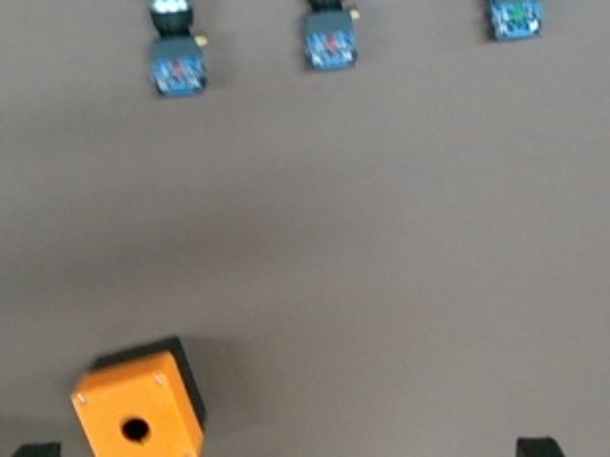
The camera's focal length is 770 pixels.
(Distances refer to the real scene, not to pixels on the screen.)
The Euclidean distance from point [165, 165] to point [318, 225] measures 0.124m.
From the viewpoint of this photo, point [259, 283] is 0.609m away.
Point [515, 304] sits 0.613m from the camera.
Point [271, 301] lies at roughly 0.614m from the camera.
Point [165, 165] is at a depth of 0.581m.
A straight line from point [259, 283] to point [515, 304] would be 0.205m long.
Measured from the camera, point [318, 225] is 0.595m away.
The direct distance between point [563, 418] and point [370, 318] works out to 0.187m.
